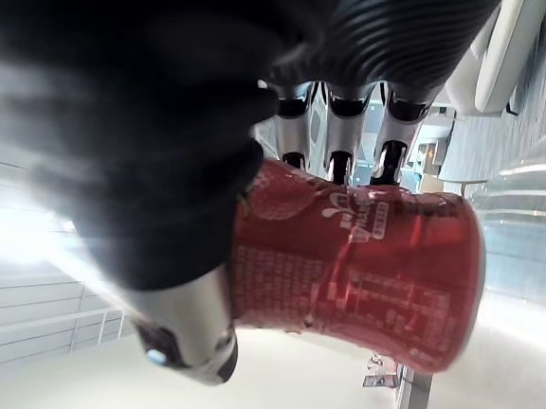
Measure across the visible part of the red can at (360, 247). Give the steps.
True size ≈ 5.1 cm
Edges: (343, 339), (372, 186)
Apparent size = √((372 − 343)² + (339 − 186)²) = 156 px
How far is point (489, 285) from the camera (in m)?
0.329
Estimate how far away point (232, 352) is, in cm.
8.8
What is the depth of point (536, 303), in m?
0.248
